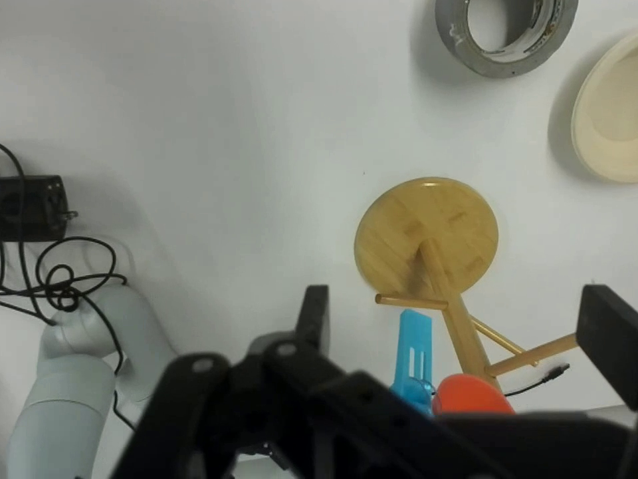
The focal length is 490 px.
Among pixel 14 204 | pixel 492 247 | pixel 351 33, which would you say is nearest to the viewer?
pixel 351 33

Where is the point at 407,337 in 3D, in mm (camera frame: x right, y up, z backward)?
(58, -64, -315)

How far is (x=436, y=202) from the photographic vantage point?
529 millimetres

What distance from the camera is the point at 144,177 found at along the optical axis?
1.719 feet

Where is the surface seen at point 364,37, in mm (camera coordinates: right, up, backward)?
(43, 189, -455)

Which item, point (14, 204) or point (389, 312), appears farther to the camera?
point (389, 312)

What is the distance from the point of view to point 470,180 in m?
0.528

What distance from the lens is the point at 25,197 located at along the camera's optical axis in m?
0.483

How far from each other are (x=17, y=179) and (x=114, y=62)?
14.6 cm

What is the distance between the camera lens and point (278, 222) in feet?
1.810

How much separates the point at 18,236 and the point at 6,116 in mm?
116

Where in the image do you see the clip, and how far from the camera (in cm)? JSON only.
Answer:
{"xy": [414, 352], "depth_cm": 30.7}

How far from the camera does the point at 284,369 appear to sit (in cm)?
11.0

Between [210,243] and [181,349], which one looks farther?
[181,349]

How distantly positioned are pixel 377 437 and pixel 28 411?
47.3cm

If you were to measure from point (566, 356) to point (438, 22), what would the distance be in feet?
1.612

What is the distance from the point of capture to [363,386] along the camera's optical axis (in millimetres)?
95

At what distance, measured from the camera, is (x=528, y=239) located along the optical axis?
0.565 metres
